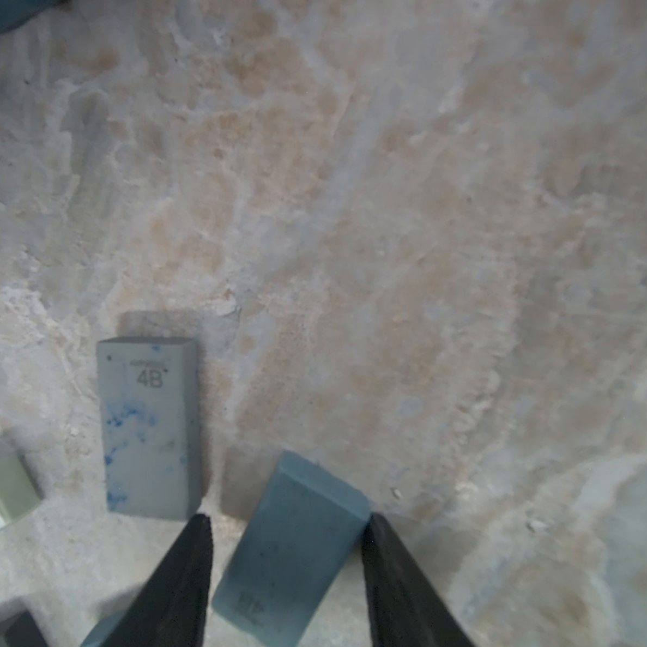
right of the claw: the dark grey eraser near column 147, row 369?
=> No
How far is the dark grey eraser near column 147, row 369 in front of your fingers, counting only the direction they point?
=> The forward offset of the dark grey eraser near column 147, row 369 from the gripper's fingertips along the gripper's pointing direction is 0.016 meters.
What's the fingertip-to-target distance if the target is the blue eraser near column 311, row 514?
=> Measured from the fingertips, the blue eraser near column 311, row 514 is 0.011 meters away.
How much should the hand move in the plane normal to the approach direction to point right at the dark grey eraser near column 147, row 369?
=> The alignment correction needed for the dark grey eraser near column 147, row 369 in the tool frame is 0.037 meters left and 0.038 meters up.
